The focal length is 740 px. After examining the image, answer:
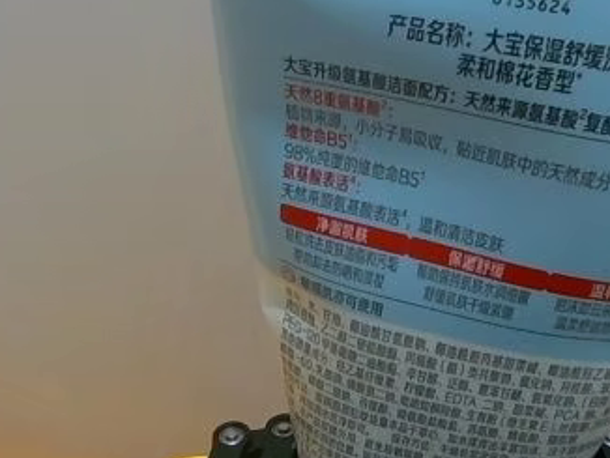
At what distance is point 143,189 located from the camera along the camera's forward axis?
10.28 inches

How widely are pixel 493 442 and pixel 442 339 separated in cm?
2.1

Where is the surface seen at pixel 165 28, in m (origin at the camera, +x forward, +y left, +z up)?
(0.227, 0.042, 0.061)

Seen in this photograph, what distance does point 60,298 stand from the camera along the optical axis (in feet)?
0.973

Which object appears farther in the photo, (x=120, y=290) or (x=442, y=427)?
(x=120, y=290)

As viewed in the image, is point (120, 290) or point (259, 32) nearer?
point (259, 32)

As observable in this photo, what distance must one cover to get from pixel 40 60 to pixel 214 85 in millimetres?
57

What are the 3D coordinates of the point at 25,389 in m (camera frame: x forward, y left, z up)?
(0.330, 0.121, -0.070)

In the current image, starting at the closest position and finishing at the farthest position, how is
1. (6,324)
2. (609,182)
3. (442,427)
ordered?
(609,182), (442,427), (6,324)

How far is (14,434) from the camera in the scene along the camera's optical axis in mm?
349

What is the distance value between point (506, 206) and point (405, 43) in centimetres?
2.2

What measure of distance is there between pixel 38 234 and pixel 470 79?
235mm

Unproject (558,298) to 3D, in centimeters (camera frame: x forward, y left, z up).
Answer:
(8.9, -3.1, -0.9)

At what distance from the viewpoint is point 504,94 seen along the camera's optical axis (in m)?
0.076

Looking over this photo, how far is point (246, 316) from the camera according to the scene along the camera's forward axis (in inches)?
11.17

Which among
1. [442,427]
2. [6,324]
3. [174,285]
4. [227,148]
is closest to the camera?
[442,427]

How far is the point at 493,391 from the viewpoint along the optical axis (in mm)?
100

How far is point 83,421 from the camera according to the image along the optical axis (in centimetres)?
33.5

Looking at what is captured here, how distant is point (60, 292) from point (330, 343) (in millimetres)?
213

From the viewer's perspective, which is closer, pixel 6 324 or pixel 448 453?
pixel 448 453

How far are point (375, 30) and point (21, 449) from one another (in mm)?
333

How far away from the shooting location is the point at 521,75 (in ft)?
0.245

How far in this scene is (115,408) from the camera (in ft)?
1.071
